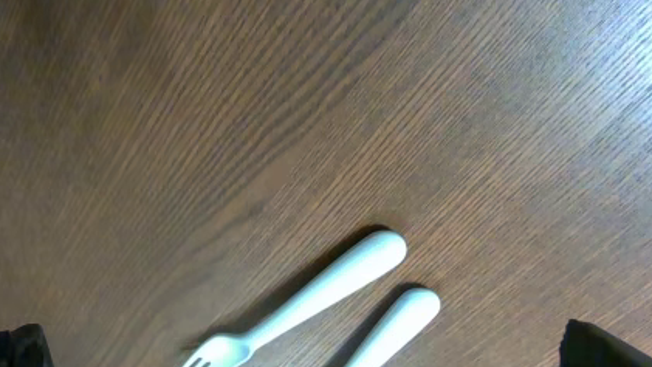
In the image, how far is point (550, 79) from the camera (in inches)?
8.45

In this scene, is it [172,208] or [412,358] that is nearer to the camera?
[172,208]

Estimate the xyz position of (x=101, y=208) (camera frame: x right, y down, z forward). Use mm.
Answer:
(-113, 13, 246)

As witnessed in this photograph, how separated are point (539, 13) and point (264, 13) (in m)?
0.11

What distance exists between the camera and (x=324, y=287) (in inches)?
10.16

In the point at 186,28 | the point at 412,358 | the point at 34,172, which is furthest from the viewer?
the point at 412,358

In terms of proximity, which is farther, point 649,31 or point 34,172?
point 34,172

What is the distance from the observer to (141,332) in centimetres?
28.6

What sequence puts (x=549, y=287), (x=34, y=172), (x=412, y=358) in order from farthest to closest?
1. (x=412, y=358)
2. (x=549, y=287)
3. (x=34, y=172)

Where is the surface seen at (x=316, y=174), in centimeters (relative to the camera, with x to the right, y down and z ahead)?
(-0.5, -0.4, 23.6)

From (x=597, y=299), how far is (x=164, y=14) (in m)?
0.25

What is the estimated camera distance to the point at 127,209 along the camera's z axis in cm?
24.6

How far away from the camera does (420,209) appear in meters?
0.24

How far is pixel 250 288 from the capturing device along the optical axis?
0.883 ft

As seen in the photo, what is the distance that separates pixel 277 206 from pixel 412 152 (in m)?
0.07

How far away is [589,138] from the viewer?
0.23 metres

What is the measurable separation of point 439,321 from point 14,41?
249 millimetres

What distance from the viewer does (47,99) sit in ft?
0.72

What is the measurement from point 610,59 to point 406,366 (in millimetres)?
191

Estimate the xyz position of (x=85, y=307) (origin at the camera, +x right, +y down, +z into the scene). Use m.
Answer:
(-0.136, 0.070, 0.278)

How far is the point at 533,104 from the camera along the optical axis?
22.0 centimetres

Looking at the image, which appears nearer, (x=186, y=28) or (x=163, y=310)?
(x=186, y=28)

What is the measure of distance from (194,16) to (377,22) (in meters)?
0.07
